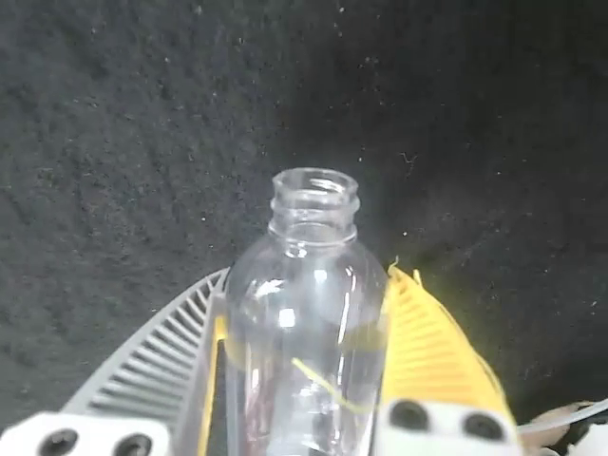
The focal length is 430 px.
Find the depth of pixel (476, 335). Approx. 0.178 m.
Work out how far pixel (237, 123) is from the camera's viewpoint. Approx. 0.150 m.
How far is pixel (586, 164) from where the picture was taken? Approx. 0.150 m.
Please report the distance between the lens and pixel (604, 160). Approx. 0.149 m.
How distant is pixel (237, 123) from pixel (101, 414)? Approx. 0.101 m.
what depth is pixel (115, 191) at Approx. 0.161 m.
